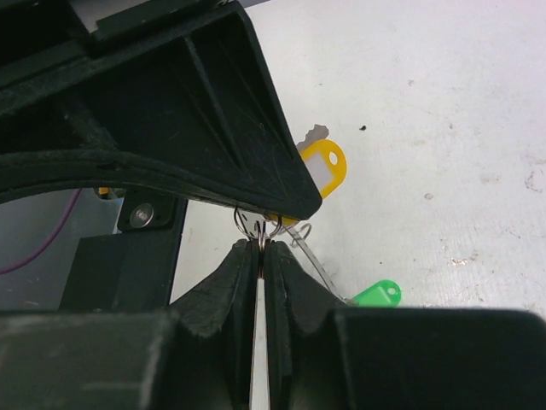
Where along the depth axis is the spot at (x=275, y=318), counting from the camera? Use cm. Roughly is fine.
8

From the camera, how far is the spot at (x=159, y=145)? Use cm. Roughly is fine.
12

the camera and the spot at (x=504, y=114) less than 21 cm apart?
No.

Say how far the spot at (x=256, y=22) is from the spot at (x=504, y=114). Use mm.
352

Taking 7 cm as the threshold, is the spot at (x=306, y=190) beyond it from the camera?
Yes.

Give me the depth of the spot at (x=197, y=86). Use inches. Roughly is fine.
5

